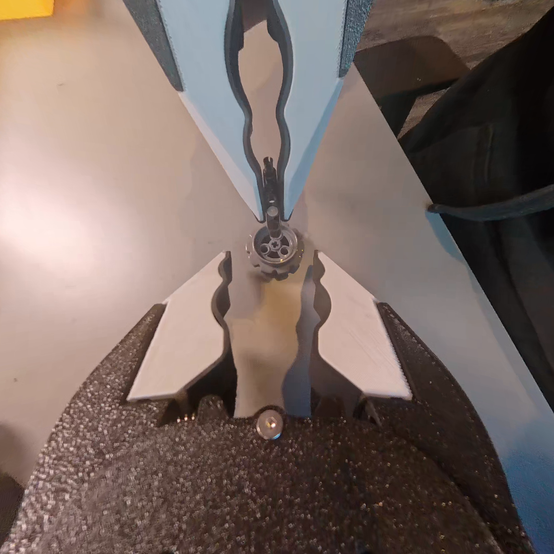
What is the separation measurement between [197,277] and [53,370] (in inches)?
4.71

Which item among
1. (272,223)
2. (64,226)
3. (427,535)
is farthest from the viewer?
(64,226)

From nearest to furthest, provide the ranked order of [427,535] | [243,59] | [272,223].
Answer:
[427,535], [272,223], [243,59]

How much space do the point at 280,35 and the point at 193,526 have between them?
0.143 meters

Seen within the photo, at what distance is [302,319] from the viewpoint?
6.13 inches

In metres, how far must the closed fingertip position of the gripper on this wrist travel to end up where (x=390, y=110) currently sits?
0.376

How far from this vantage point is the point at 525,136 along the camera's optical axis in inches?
5.56

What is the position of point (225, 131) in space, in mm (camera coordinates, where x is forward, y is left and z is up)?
(98, 22, 62)

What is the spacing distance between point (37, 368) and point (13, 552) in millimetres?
146

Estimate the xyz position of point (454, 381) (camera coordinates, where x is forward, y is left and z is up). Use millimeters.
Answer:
(66, -50, -29)

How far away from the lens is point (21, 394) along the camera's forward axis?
0.138 meters

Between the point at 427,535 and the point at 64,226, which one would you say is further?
the point at 64,226

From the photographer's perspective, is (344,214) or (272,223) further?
(344,214)

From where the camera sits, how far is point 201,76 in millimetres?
87

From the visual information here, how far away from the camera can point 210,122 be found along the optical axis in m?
0.096

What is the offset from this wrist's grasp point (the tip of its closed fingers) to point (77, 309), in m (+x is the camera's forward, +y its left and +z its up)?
(0.002, 0.132, -0.036)

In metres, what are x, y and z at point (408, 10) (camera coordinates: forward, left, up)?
(1.460, -0.825, 1.675)

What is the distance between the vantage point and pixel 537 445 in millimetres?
135

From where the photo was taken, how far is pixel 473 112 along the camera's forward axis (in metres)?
0.172

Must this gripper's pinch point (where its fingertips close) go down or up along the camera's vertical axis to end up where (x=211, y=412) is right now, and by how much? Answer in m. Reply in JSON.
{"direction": "down", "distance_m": 0.048}

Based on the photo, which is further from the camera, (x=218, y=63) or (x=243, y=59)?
(x=243, y=59)

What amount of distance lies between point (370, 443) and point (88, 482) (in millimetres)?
56

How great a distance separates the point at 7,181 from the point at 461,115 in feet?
1.187

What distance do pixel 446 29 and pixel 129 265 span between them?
225.0 centimetres

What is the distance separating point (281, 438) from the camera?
5.1cm

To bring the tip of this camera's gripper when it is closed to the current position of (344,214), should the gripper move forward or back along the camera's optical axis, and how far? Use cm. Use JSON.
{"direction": "forward", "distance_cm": 2.9}

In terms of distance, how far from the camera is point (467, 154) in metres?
0.167
